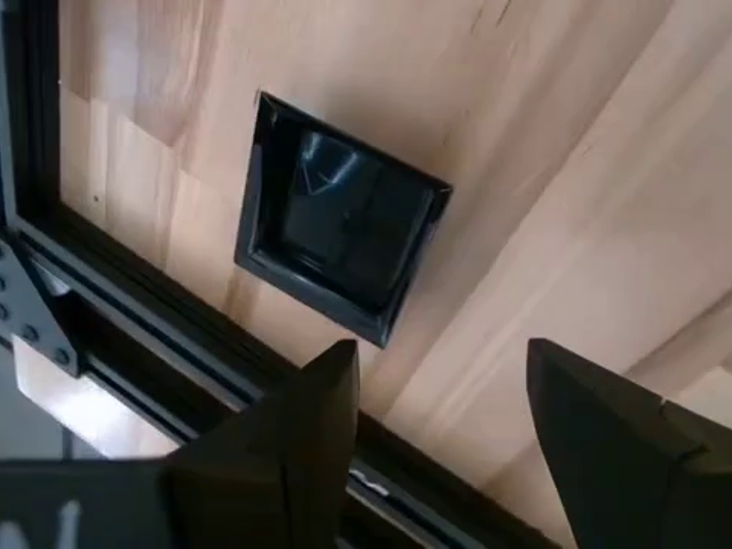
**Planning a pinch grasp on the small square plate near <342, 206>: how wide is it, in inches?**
2.3 in wide.

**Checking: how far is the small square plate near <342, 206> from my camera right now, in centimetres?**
15.4 cm.

